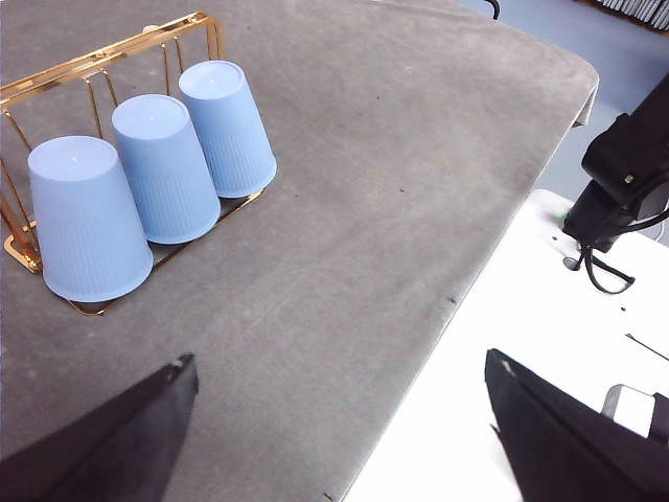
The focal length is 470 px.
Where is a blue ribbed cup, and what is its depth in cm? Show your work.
Position in the image: (214, 88)
Opposite edges: (206, 61), (252, 193)
Size in the image = sqrt((252 - 206)^2 + (193 - 61)^2) = 140 px
Physical size: about 12.4 cm
Depth = focal length * physical size / size in the image = 470 * 12.4 / 140 = 41.6 cm
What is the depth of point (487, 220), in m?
0.564
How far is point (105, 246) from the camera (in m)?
0.347
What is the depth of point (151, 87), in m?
0.635
